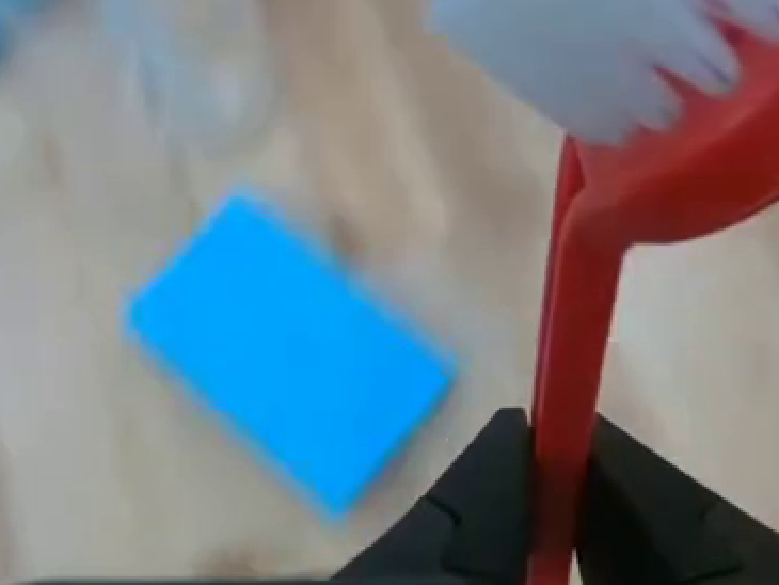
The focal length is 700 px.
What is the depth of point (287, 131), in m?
0.289
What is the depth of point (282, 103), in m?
0.291
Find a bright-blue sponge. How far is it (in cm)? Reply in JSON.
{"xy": [308, 366], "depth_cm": 25.6}
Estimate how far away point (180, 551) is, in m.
0.251
